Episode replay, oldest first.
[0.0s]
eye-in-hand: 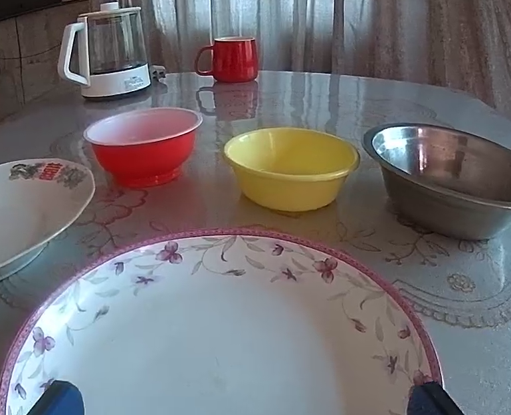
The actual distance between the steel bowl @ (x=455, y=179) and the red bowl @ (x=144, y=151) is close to 28.9 cm.
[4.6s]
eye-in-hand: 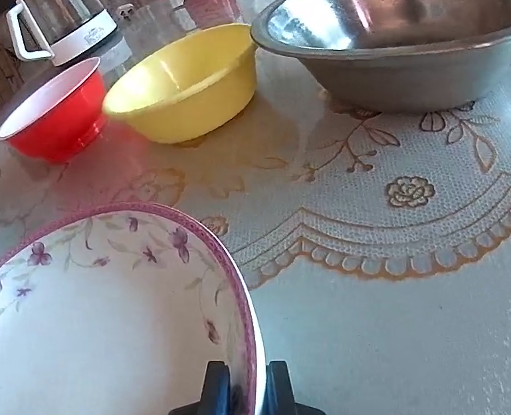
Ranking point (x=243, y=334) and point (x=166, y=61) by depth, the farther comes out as point (x=166, y=61).
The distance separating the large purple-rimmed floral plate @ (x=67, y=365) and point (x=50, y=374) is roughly 1.2 cm.
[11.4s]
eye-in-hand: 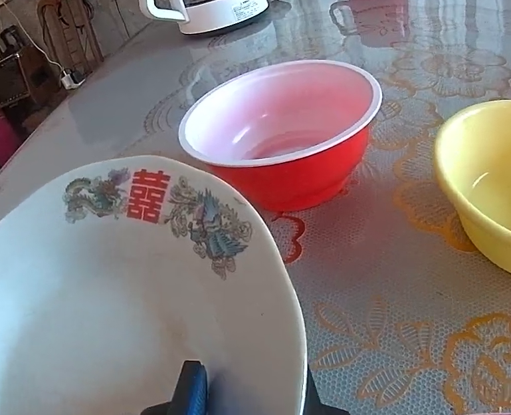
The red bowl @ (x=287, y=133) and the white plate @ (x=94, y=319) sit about 17.2 cm from each other.
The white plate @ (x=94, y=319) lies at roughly 15.8 cm from the camera.
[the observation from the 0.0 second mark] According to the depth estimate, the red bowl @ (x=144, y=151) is 34.2 cm from the camera.
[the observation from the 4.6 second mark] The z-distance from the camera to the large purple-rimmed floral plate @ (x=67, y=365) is 16.3 cm.
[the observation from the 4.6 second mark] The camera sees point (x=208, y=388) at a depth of 9.9 cm.
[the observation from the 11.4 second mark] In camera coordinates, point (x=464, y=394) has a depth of 13.4 cm.
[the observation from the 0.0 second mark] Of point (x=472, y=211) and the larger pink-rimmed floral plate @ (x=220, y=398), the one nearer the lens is the larger pink-rimmed floral plate @ (x=220, y=398).
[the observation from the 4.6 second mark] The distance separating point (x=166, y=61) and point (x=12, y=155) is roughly 25.7 cm.
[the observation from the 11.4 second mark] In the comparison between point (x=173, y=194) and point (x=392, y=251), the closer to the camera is point (x=173, y=194).
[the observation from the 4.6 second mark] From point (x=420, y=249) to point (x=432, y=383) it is 5.4 cm.
